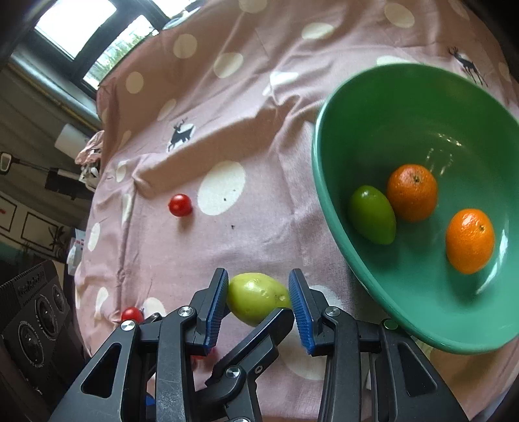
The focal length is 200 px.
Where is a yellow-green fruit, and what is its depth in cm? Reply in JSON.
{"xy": [256, 297], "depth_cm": 10.5}
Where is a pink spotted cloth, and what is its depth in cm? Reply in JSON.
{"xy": [259, 136], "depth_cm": 21.2}
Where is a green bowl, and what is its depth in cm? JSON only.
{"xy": [327, 181], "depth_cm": 9.5}
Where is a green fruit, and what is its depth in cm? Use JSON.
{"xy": [373, 214], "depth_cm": 11.7}
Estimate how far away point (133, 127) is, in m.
0.463
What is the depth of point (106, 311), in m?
0.217
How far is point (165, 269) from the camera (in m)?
0.223
